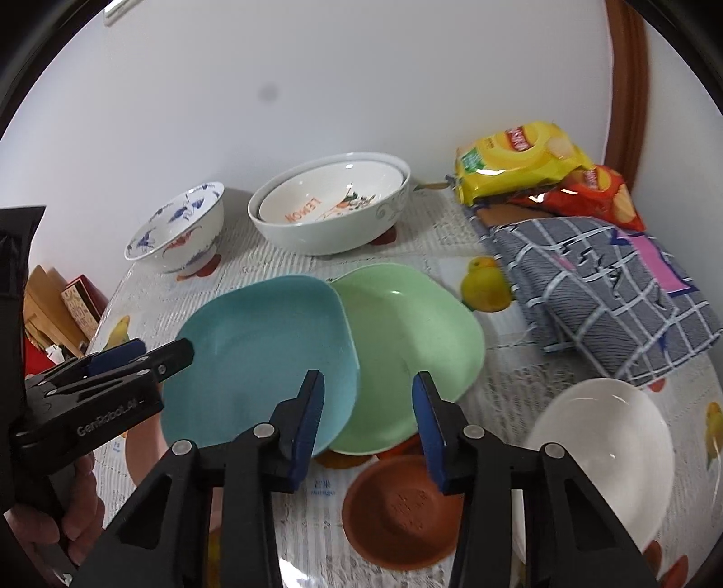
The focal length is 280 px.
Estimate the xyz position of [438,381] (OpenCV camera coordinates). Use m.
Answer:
(0.053, 0.055, 0.199)

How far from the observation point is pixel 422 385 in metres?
0.107

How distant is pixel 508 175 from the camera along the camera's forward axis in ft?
0.905

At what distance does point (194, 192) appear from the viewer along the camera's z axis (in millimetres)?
371

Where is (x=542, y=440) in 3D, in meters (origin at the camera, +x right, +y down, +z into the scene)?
(0.091, 0.069, 0.112)

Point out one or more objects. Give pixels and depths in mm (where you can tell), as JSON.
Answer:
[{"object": "folded grey checked cloth", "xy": [601, 289], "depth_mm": 189}, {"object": "blue plate", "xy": [262, 362], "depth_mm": 204}, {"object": "plain white bowl", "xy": [601, 452]}, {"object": "small brown bowl", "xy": [397, 511], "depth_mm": 140}]

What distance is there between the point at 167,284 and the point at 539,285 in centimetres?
47.0

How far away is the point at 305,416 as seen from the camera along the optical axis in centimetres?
8.6

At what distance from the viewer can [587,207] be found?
0.256m

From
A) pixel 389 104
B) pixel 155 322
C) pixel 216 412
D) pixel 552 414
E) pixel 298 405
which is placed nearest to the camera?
pixel 298 405

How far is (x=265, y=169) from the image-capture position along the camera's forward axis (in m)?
0.380

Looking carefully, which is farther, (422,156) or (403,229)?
(422,156)

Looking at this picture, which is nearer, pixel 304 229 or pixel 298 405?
pixel 298 405

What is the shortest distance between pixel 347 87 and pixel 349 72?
0.98 inches

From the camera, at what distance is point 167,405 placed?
0.145 m

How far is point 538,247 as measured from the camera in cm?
20.5

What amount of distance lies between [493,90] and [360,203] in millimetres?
281

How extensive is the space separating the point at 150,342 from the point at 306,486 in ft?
0.874
